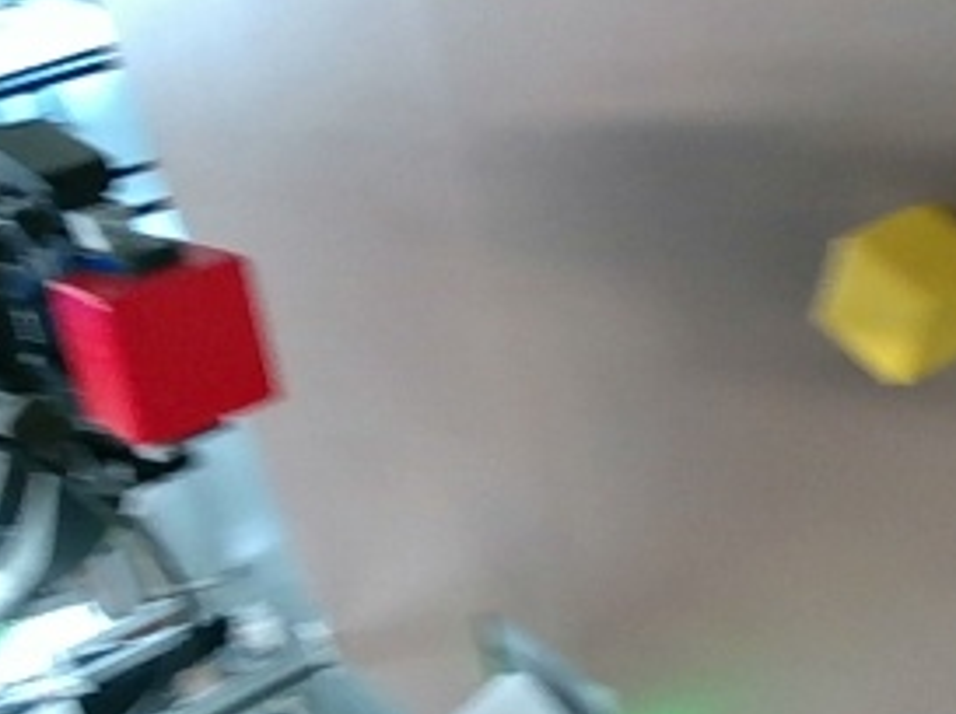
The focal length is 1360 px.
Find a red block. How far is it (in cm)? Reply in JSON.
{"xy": [166, 355], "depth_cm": 42.1}
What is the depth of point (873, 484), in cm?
69.1
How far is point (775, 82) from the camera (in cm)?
64.2
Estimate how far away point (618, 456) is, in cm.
91.4
